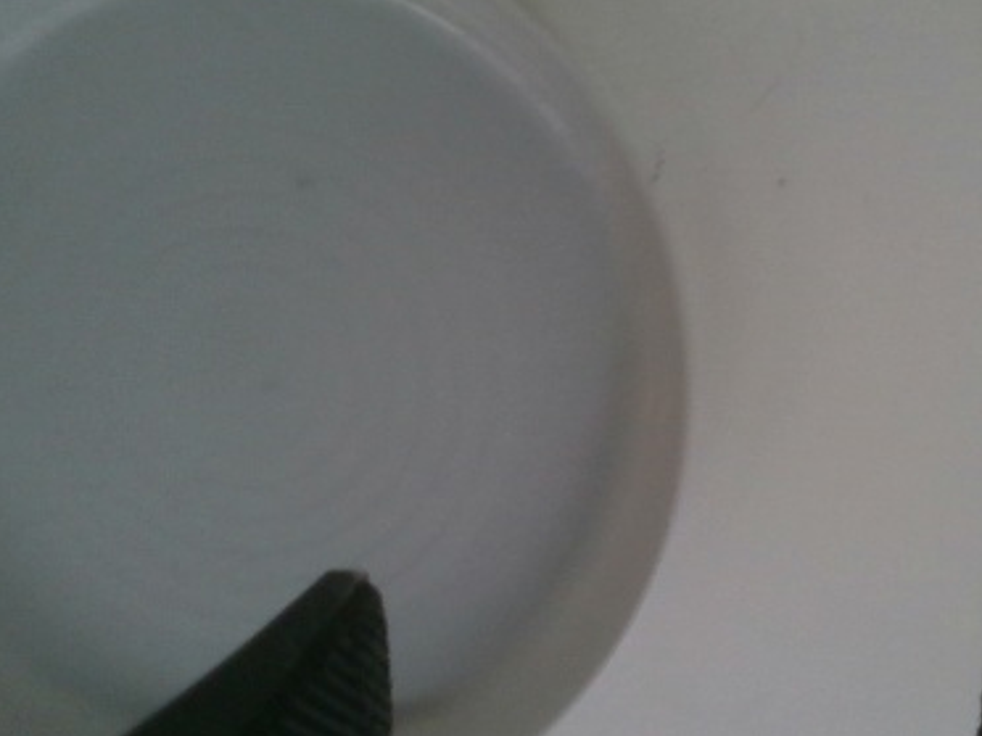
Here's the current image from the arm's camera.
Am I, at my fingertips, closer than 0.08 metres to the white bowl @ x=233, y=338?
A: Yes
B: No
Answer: B
